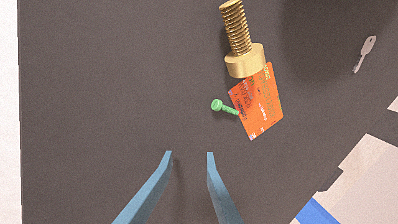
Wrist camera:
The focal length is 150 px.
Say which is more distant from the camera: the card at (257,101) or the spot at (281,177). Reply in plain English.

The farther one is the spot at (281,177).

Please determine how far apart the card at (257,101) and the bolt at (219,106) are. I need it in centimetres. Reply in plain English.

Somewhere around 5.7 centimetres.

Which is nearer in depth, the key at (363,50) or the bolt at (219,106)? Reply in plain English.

The bolt is nearer.

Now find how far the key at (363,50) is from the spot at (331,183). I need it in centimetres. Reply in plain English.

Estimated: 126.3 centimetres.

